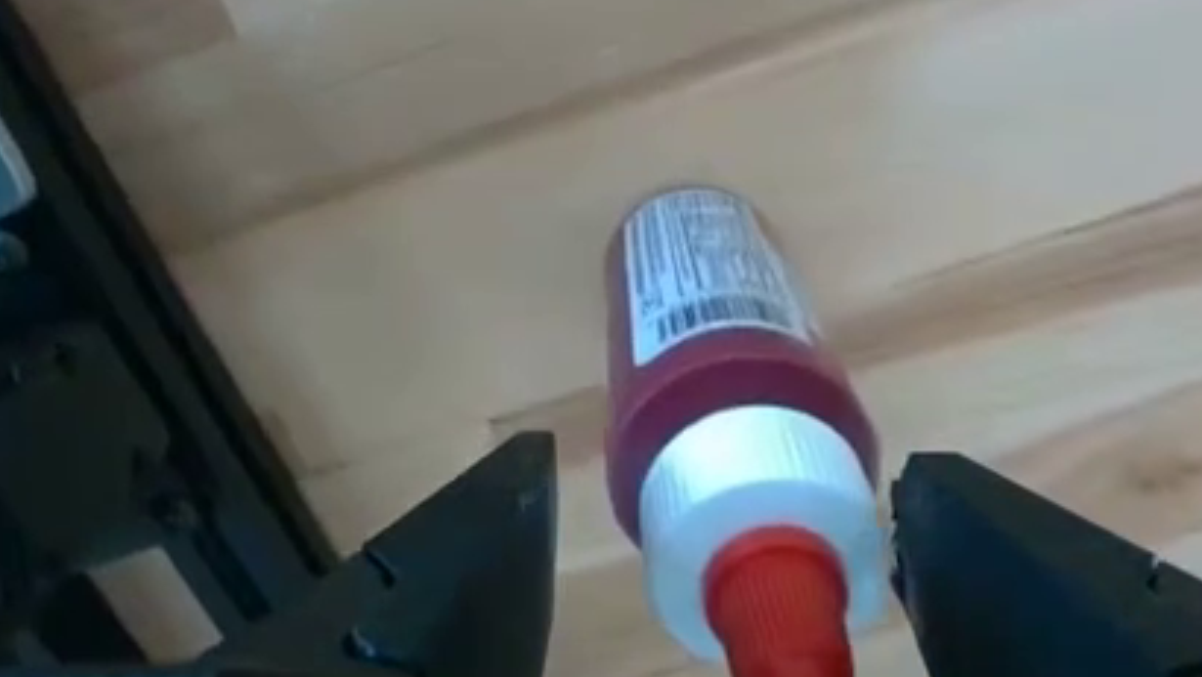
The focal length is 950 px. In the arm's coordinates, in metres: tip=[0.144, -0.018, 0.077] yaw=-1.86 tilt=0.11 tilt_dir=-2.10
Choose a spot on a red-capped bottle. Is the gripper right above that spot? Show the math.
Red-capped bottle: at (725, 438)
Going straight down, the gripper lands at: (738, 479)
Offset right in the picture: about -0.003 m
Offset up in the picture: about 0.011 m
Picture right, in the arm's axes = (cos(yaw), sin(yaw)) = (cos(-1.86), sin(-1.86)) = (-0.285, -0.958)
Picture up, in the arm's axes = (-sin(yaw), cos(yaw)) = (0.958, -0.285)
Move = offset right * picture right + offset up * picture up = -0.003 * (-0.285, -0.958) + 0.011 * (0.958, -0.285) = (0.011, 0.000) m
New position = tip + move = (0.144, -0.018) + (0.011, 0.000) = (0.155, -0.018) m
Distance to move = sqrt(0.011^2 + 0.000^2) = 0.011 m
Lined up (within 0.02 m)? 0.011 < 0.02, so yes
